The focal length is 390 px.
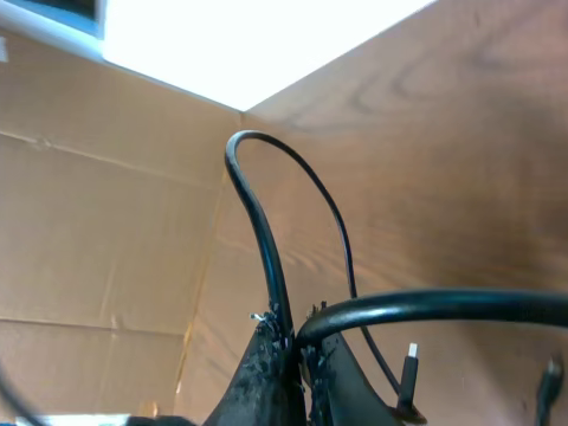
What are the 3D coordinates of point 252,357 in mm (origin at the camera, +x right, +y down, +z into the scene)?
(-6, 29, 77)

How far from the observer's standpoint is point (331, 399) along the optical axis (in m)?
0.065

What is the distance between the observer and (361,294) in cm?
44.6

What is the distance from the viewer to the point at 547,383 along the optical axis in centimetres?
26.1

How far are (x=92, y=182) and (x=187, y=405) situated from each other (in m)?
0.546

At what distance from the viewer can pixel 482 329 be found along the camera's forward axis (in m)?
0.310

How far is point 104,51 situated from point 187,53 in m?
0.231

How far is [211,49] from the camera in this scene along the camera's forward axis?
72.9cm

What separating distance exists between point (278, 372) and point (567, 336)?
27.3 cm

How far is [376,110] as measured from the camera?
1.660 feet

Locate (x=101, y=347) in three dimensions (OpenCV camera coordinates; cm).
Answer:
(-41.9, 30.8, 87.7)

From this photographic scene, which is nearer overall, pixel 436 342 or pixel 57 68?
pixel 436 342

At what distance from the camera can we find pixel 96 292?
87.0 centimetres

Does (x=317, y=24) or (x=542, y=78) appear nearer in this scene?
(x=542, y=78)

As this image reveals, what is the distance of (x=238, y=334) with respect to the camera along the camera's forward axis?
71.7 centimetres

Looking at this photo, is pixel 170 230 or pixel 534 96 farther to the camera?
pixel 170 230

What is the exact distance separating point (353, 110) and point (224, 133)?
0.514 meters

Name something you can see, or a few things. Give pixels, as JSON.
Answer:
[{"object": "black strand", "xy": [262, 241]}]
